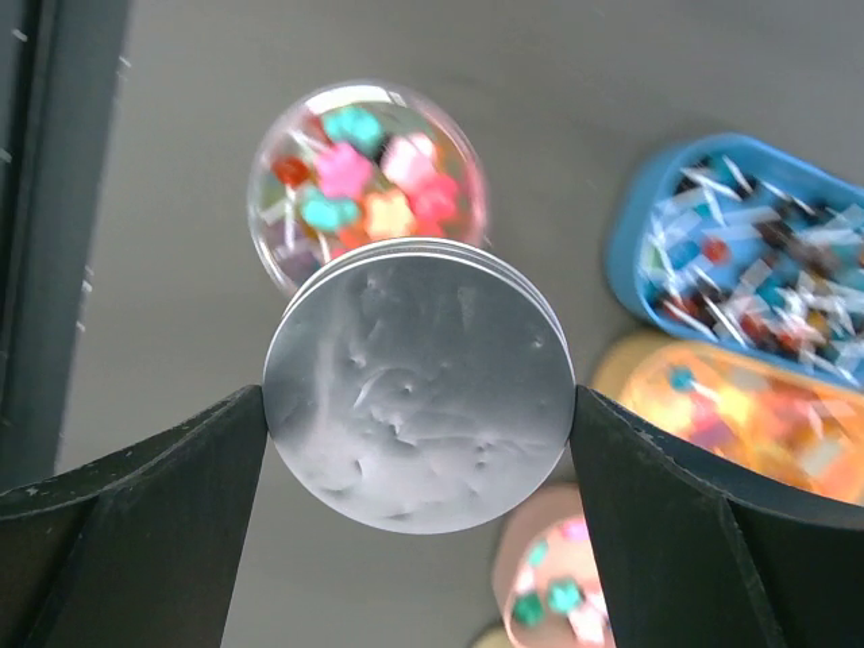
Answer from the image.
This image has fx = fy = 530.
fingertip plane to the blue tray @ <652, 266> (mm): 139
the silver lid @ <421, 381> distance (gripper tips) (mm): 10
required lateral move for the blue tray @ <652, 266>: right
